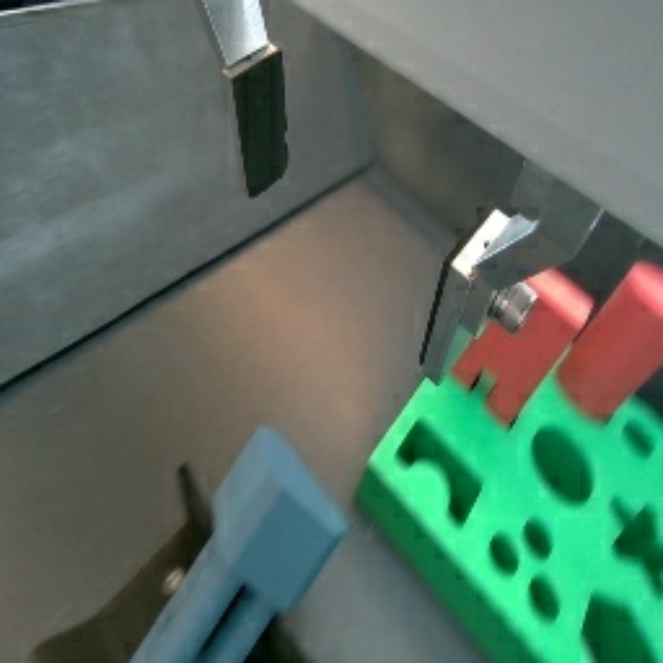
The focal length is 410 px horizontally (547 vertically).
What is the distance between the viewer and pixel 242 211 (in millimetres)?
461

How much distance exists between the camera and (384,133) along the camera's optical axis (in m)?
0.573

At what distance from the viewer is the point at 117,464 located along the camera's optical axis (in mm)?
319

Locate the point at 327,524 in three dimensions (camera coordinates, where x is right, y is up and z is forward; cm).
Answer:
(0.2, -7.4, 20.6)

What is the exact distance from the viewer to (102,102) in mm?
378

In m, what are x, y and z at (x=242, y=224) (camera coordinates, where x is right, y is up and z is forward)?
(-0.093, 0.092, 0.461)

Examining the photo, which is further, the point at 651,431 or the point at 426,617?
the point at 651,431

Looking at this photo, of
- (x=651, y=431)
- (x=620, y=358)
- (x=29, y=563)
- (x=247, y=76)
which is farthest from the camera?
(x=651, y=431)

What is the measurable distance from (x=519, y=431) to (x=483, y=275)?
10.79 inches

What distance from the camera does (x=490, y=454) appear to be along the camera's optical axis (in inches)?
12.85

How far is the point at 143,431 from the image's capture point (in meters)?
0.337

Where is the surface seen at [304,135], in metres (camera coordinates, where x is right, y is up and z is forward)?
(-0.025, 0.189, 0.519)

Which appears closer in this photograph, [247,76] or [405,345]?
[247,76]

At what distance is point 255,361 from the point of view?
15.40 inches

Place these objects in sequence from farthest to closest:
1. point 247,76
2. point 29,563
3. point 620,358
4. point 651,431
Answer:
point 651,431 → point 620,358 → point 29,563 → point 247,76

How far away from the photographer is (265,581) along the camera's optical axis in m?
0.198

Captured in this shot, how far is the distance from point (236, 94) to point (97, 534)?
0.268 m

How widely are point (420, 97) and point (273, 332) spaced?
31.4 centimetres

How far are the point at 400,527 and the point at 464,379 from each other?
113 millimetres

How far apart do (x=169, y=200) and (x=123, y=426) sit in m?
0.177

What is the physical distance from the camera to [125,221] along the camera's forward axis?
386 mm

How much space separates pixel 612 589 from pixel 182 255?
42.6cm

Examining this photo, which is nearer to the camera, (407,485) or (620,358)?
(407,485)
